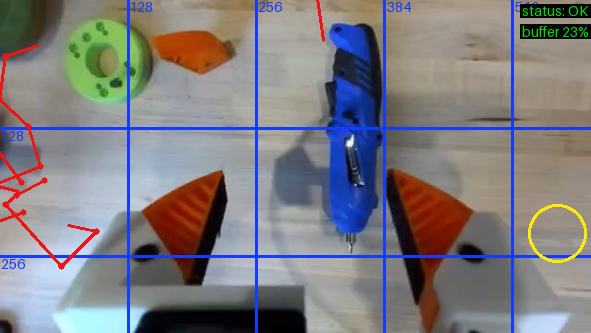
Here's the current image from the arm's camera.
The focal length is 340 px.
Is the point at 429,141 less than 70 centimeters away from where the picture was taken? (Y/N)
Y
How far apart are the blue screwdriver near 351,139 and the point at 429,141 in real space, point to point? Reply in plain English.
Straight-line distance, the blue screwdriver near 351,139 to the point at 429,141: 9.4 centimeters.
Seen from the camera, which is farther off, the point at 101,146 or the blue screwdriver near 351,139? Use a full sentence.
Between the blue screwdriver near 351,139 and the point at 101,146, the one that lies farther from the camera is the point at 101,146.
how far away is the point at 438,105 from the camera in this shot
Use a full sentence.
From where the picture was taken, the point at 438,105 is about 35.0 centimeters away.
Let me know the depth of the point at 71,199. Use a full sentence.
The estimated depth of the point at 71,199 from the camera is 40.0 centimeters.
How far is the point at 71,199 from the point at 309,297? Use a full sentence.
The direct distance between the point at 71,199 and the point at 309,297 works out to 30.2 centimeters.
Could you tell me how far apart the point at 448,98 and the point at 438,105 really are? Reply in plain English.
Straight-line distance, the point at 448,98 to the point at 438,105: 1.1 centimeters.
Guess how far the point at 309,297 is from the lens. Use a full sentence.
Measured from the camera, the point at 309,297 is 38.1 centimeters away.
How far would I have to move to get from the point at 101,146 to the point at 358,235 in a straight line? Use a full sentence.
The estimated distance from the point at 358,235 to the point at 101,146 is 31.0 centimeters.
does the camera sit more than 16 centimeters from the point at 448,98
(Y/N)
Y
